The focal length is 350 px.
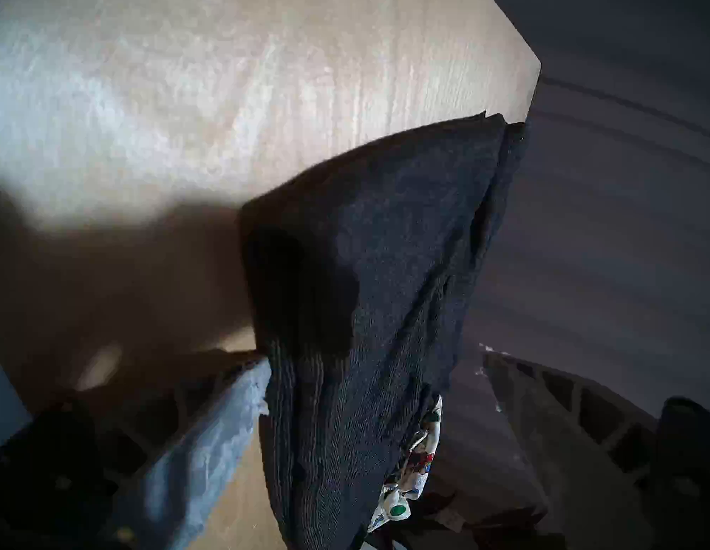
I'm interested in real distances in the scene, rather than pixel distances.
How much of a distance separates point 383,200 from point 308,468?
0.419ft

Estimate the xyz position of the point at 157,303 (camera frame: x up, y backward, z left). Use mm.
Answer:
(-7, -80, 46)

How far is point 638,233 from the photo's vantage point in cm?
86.3

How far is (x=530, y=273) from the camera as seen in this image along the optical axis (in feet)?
3.58

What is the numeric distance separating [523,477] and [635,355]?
0.81 metres

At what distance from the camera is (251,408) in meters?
0.10

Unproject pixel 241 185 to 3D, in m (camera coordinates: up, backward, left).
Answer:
(0.022, -0.087, 0.029)

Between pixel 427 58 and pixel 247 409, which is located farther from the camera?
pixel 427 58

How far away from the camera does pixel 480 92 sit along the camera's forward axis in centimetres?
22.8

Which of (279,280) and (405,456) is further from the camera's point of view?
(405,456)

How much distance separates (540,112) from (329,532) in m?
1.04

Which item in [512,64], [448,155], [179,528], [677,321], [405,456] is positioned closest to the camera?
[179,528]

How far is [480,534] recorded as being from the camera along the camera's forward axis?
1.36 m

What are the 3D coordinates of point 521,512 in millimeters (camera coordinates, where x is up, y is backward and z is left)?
(-1077, -1384, -736)

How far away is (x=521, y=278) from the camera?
3.652ft

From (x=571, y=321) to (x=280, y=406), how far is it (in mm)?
1214

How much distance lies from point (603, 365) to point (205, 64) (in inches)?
54.92

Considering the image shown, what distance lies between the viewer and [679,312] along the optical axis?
0.88 metres

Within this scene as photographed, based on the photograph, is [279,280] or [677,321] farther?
[677,321]

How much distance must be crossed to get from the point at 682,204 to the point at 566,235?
0.33 m

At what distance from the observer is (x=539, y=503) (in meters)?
1.46

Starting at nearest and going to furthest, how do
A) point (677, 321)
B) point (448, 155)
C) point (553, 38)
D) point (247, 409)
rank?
point (247, 409) → point (448, 155) → point (553, 38) → point (677, 321)

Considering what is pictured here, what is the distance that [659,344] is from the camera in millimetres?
946
